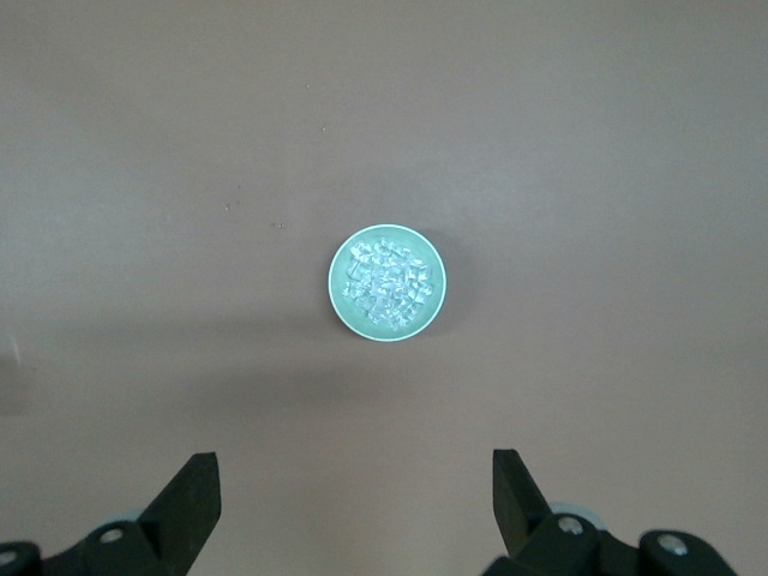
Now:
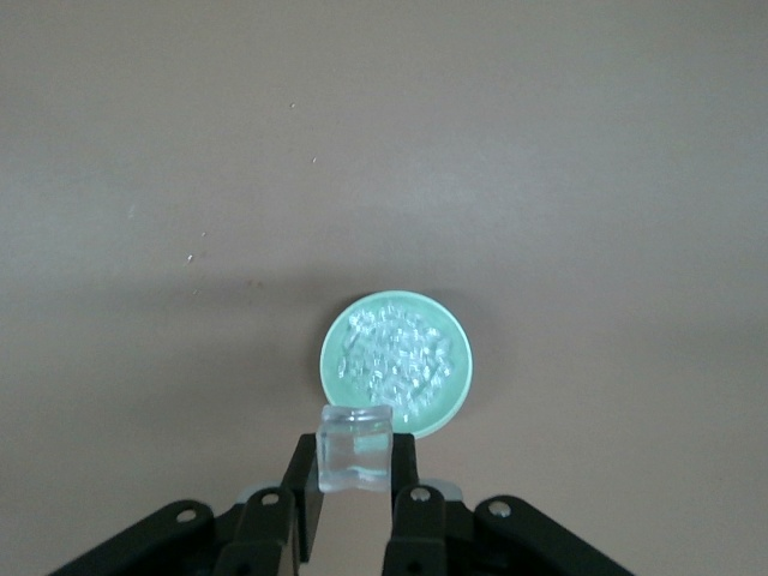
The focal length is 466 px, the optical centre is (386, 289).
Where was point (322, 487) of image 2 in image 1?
on the gripper
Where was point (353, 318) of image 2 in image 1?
[354, 249]
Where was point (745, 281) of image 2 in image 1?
[670, 224]
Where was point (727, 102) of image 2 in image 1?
[652, 80]
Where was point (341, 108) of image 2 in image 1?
[346, 86]
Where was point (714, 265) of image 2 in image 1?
[644, 211]
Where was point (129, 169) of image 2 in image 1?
[181, 134]
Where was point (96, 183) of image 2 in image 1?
[156, 145]
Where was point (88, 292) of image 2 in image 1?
[147, 231]
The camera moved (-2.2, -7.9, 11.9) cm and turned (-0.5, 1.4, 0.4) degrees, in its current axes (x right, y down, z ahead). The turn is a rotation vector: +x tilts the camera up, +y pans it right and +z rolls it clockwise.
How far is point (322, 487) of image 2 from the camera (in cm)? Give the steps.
Same point in image 1: it moves with the camera, so can't triangulate
Depth by eye ~ 14.2 cm
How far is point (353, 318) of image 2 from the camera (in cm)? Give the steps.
Same point in image 1: (354, 249)
Lens distortion: small
Corrected for the turn = (354, 249) rotated by (0.5, -1.4, -0.4) degrees = (342, 245)
Shift in y = 245 - 318 = -73 px
Pixels from centre = 245 - 289 = -44 px
Depth = (focal length * move down - pixels from centre * move ahead) / shift = (466 * (-7.9) - (-44) * 11.9) / (-73) = (-3681.4 - (-523.6)) / (-73) = -3157.8 / (-73) = 43.3 cm
